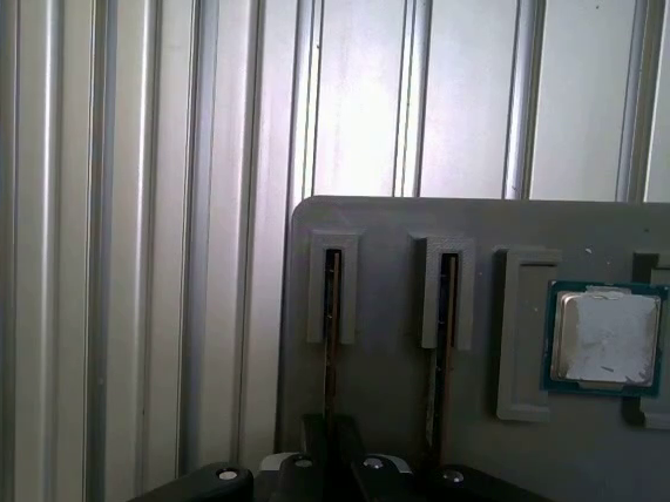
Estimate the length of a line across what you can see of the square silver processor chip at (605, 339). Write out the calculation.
Actual span: about 3.2 cm
Endpoints: (601, 385), (610, 288)
Span in the image = sqrt((610 - 601)^2 + (385 - 288)^2) = 97 px
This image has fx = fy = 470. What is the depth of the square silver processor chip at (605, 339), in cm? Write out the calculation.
Distance from the camera = focal length * actual span / span in the image = 470 * 3.2 / 97 = 15.5 cm
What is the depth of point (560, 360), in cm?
15.1
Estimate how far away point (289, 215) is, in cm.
17.5
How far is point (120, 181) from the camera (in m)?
0.18
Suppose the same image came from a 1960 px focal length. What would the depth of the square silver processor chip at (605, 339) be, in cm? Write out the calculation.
Distance from the camera = focal length * actual span / span in the image = 1960 * 3.2 / 97 = 64.7 cm
